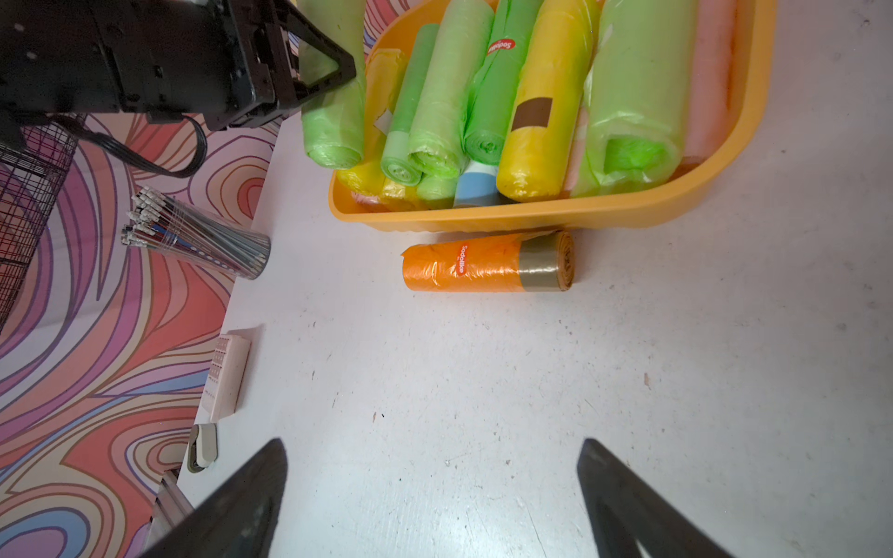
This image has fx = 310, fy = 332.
I can touch the green roll at (460, 47) with my fingertips by moving 23 mm right, 134 mm up and 261 mm forward.
